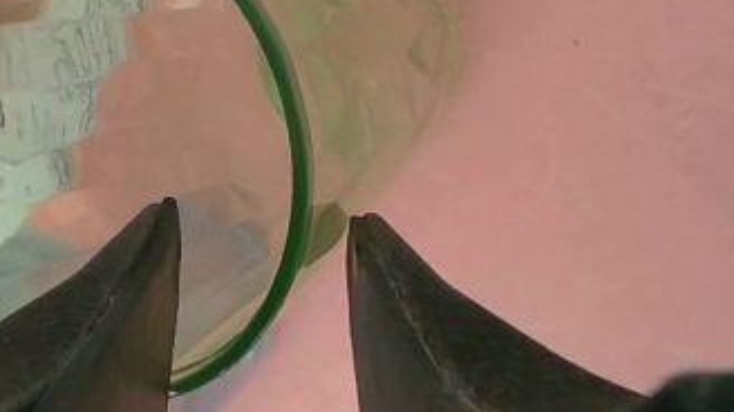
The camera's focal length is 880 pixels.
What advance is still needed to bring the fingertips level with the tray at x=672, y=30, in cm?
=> 8.2 centimetres
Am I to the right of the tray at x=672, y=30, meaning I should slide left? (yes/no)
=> No
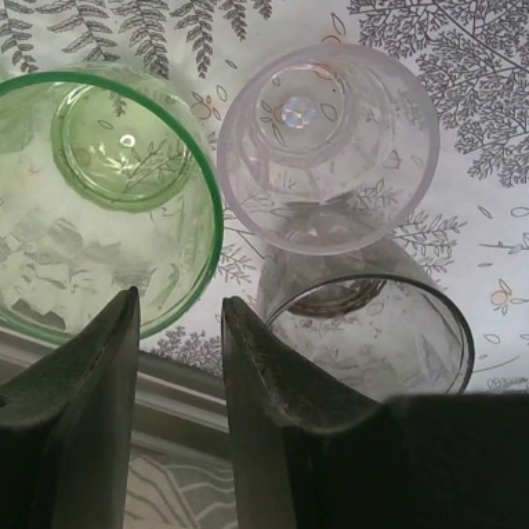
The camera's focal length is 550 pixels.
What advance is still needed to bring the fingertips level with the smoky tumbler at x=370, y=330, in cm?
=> 5.1 centimetres
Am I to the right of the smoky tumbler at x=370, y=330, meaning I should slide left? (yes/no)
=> No
